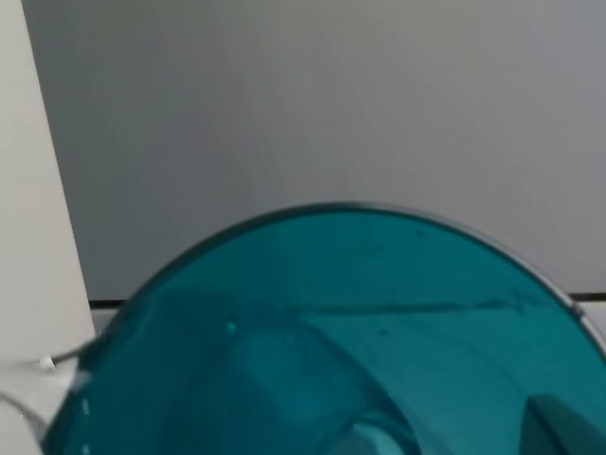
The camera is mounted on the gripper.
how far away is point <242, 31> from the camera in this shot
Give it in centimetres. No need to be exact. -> Approximately 41 cm.
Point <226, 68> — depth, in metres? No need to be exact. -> Approximately 0.42 m.
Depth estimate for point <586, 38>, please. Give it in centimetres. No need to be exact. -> Roughly 34 cm.
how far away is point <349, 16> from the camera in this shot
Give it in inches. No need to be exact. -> I'd estimate 15 in.
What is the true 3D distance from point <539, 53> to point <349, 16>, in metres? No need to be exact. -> Estimated: 0.11 m.
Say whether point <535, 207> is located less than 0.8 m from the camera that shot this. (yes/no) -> Yes
